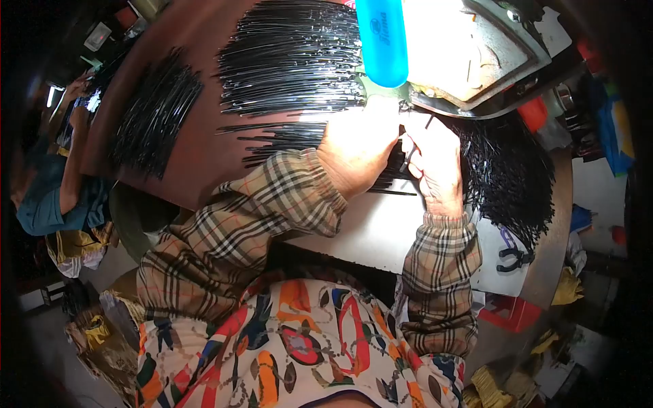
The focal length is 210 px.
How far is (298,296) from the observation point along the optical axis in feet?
1.013

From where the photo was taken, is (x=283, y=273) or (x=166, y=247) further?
(x=283, y=273)

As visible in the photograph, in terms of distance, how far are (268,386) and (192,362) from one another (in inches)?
2.74

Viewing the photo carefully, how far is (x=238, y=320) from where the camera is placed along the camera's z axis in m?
0.186

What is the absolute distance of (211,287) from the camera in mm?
194

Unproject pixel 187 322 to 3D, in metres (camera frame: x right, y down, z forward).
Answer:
(-0.128, 0.100, 0.147)

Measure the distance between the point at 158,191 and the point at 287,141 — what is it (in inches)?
9.80

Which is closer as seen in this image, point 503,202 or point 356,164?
point 356,164

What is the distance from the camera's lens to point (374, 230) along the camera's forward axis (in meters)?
0.303

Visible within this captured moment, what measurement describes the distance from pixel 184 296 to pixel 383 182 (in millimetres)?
290

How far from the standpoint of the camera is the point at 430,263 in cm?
23.7

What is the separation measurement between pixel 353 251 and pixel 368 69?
0.245 meters

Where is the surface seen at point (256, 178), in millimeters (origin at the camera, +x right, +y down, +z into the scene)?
(-62, -34, 184)

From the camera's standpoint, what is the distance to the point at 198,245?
0.599ft

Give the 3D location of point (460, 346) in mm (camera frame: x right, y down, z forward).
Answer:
(181, 173, 192)

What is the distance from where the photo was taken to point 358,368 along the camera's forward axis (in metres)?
0.184

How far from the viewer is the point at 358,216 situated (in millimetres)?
302

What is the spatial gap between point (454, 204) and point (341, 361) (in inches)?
8.80

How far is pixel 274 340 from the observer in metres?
0.188

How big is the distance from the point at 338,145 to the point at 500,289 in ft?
1.522
